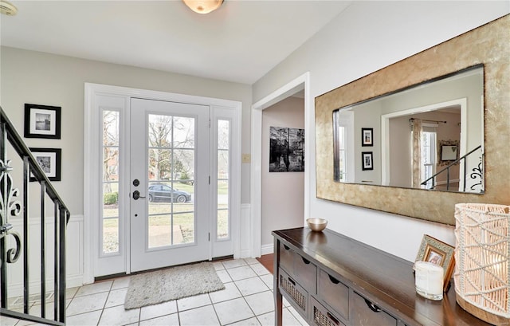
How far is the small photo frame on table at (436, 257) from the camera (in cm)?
98.2
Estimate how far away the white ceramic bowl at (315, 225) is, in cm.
171.4
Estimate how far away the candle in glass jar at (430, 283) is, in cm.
87.2
